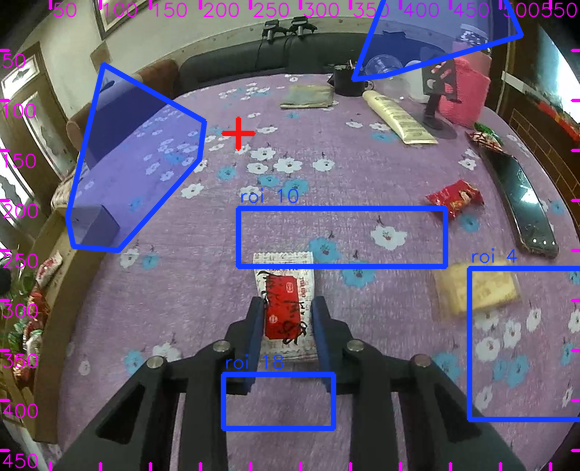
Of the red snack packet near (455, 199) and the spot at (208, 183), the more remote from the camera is the spot at (208, 183).
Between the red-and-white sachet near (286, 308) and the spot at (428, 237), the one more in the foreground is the red-and-white sachet near (286, 308).
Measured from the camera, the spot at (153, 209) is 20.6 cm away.
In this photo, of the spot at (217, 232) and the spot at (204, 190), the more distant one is the spot at (204, 190).
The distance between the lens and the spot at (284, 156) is 21.9 cm.
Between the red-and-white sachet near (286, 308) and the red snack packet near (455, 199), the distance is 15.8 cm.
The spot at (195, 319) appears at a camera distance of 13.4 cm.
